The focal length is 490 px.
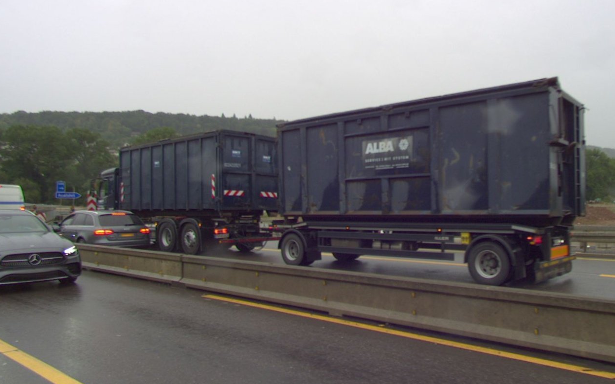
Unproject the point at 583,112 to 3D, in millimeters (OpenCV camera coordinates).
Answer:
(4622, -1308, 7707)

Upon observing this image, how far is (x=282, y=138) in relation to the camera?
15.6m

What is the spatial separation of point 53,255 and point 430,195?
7828 millimetres

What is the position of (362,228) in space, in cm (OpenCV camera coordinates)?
(129, 82, 1113)

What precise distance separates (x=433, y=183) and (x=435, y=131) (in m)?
1.05

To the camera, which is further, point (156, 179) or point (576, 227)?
point (156, 179)

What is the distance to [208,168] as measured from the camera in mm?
15256

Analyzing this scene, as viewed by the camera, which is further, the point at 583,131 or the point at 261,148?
the point at 261,148

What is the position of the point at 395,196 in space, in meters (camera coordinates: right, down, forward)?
(1.94, 0.09, 10.46)

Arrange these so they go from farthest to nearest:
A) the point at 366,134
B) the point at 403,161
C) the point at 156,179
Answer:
the point at 156,179
the point at 366,134
the point at 403,161

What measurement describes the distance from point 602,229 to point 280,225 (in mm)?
9385

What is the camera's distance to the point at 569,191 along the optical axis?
7.87 m

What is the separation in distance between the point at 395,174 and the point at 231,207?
5.92 m

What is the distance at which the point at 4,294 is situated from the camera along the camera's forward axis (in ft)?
30.5

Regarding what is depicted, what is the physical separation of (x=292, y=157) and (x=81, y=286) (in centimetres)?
769

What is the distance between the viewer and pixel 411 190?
10087 mm

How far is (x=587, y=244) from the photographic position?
25.9 feet

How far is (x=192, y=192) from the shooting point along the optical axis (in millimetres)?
15899

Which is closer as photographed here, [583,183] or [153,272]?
[583,183]

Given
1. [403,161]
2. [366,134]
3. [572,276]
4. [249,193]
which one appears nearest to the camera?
[572,276]

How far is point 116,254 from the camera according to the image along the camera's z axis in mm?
11452

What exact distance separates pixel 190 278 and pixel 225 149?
20.0 feet

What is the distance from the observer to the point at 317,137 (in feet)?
39.4
